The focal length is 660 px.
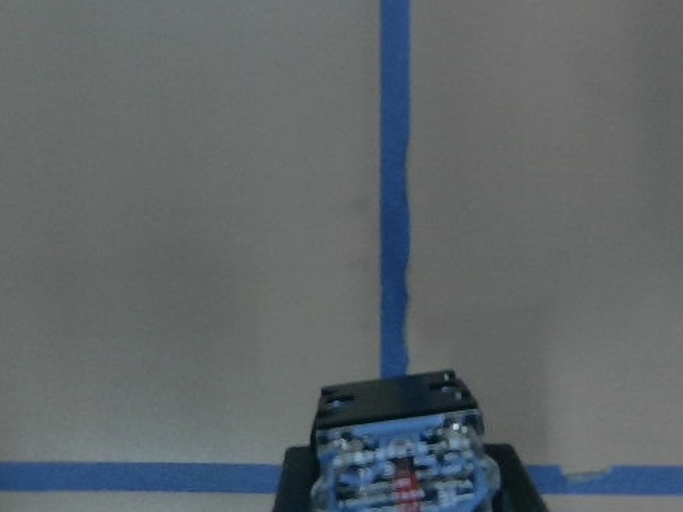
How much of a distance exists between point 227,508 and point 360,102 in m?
0.143

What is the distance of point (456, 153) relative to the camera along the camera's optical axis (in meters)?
0.215

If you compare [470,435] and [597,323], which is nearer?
[470,435]

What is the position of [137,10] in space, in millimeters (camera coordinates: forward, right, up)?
(219, -68, 82)

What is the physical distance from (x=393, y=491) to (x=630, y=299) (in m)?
0.123

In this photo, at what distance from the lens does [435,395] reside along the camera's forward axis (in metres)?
0.144

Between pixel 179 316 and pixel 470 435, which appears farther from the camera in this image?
pixel 179 316

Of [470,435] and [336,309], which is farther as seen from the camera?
[336,309]

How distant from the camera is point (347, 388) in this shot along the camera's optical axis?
0.156 meters

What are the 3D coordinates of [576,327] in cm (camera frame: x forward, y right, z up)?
(21.4, 7.7, -2.4)

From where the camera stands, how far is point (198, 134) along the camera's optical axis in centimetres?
21.9

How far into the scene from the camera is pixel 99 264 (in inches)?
8.72

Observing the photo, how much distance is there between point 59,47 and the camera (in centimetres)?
22.0

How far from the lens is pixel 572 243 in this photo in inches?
8.42

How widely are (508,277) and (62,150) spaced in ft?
0.509

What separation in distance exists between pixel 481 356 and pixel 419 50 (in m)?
0.103

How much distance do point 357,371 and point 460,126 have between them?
0.088 metres

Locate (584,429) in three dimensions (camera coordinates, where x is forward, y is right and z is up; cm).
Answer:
(21.5, 8.0, -5.7)

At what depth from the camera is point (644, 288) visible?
21.3 centimetres

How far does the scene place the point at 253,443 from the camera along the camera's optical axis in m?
0.220

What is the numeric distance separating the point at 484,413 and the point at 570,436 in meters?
0.029
